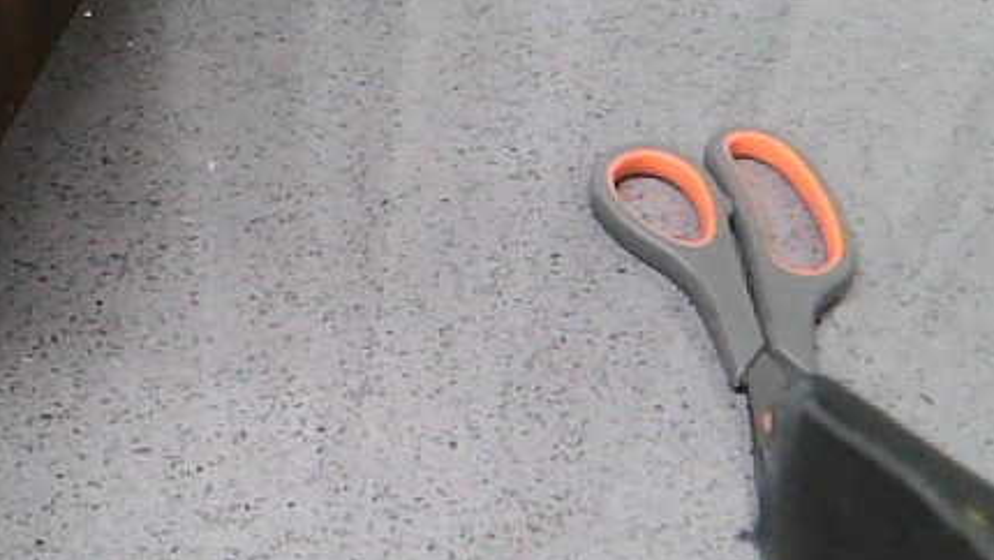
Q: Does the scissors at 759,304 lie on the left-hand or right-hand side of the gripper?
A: right
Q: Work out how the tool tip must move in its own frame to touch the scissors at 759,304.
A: right by 120 mm, down by 90 mm, forward by 193 mm
